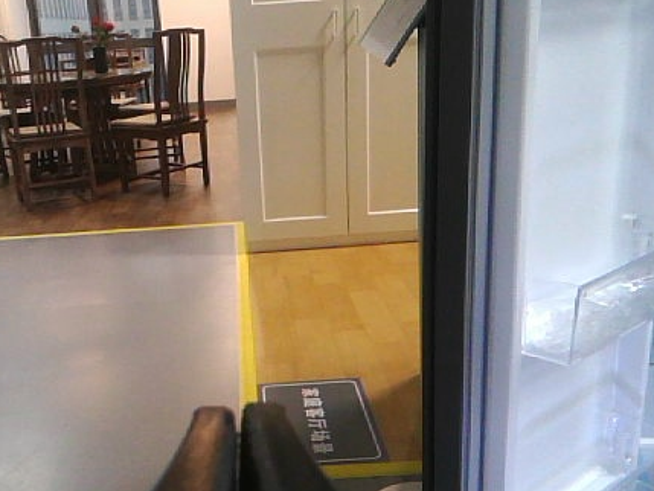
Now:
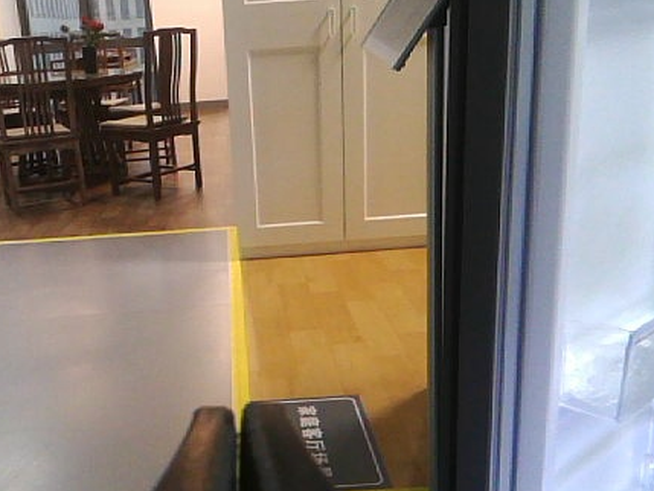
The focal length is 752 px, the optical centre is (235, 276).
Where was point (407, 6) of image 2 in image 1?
[399, 9]
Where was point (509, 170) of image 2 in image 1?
[476, 151]
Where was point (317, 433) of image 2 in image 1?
[320, 413]
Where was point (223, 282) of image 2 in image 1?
[231, 275]
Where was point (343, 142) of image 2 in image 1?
[347, 139]
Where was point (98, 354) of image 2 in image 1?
[110, 341]
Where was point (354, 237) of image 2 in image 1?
[357, 230]
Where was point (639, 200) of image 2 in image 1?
[597, 181]
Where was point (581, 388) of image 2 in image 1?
[541, 338]
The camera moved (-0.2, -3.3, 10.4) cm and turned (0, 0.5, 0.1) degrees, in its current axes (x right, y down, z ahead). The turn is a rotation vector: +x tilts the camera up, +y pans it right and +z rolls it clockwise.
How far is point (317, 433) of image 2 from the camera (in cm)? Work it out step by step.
In image 1: (320, 413)
Lens distortion: small
With the camera's turn undone = (320, 413) rotated by (0, -0.5, -0.1) degrees = (314, 413)
Parallax in y = 413 − 433 = -20 px
Pixels from centre = 413 − 276 = 137 px
Depth = (focal length × move down − pixels from centre × move ahead) / parallax = (752 × (-3.3) − 137 × 10.4) / (-20) = (-2481.6 − 1424.8) / (-20) = -3906.4 / (-20) = 195.3 cm
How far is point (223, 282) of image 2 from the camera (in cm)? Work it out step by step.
In image 1: (231, 275)
Lens distortion: small
With the camera's turn undone = (231, 275) rotated by (0, -0.5, -0.1) degrees = (224, 275)
Parallax in y = 275 − 282 = -7 px, too small to triangulate
Depth by eye ≈ 313.9 cm
